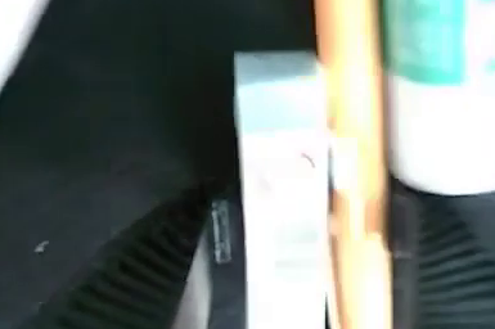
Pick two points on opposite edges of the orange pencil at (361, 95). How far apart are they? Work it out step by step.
True span ~ 1.2 cm
Opposite edges: (324, 97), (383, 94)
Apparent span = sqrt((383 - 324)**2 + (97 - 94)**2) = 59 px
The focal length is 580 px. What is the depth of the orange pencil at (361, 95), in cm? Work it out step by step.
Distance from the camera = focal length * true span / apparent span = 580 * 1.2 / 59 = 11.8 cm
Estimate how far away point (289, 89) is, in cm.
11.5
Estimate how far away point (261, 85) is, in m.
0.115
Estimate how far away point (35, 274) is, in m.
0.146
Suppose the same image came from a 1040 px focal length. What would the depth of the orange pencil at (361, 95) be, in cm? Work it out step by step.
Distance from the camera = focal length * true span / apparent span = 1040 * 1.2 / 59 = 21.2 cm
